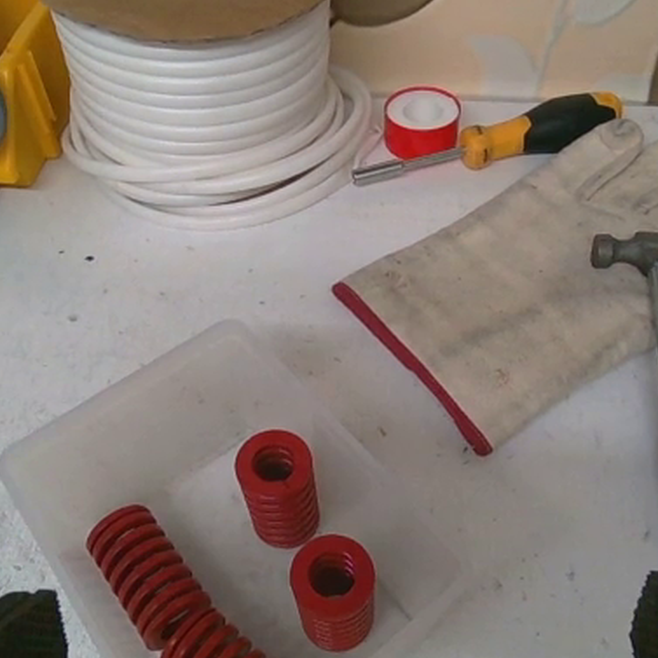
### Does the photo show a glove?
yes

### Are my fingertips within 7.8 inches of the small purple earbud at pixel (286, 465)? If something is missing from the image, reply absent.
absent

